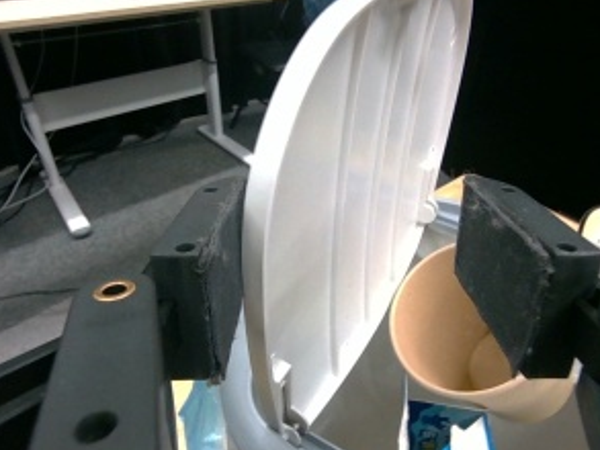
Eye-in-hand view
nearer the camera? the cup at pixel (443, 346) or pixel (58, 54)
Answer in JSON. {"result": "cup at pixel (443, 346)"}
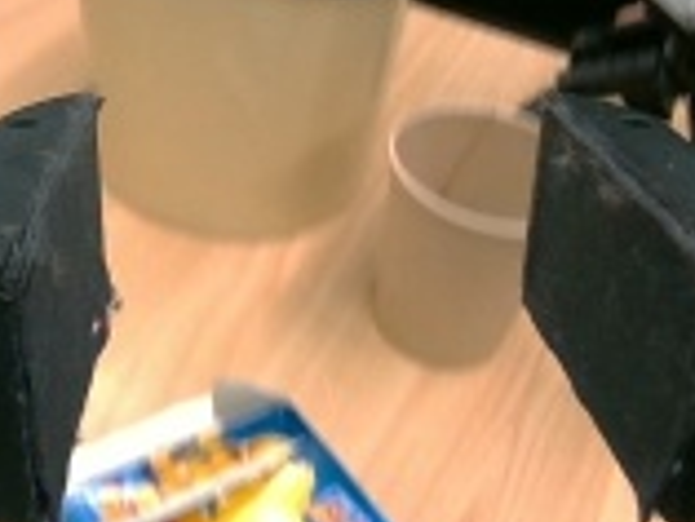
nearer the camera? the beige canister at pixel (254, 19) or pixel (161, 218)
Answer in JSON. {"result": "beige canister at pixel (254, 19)"}
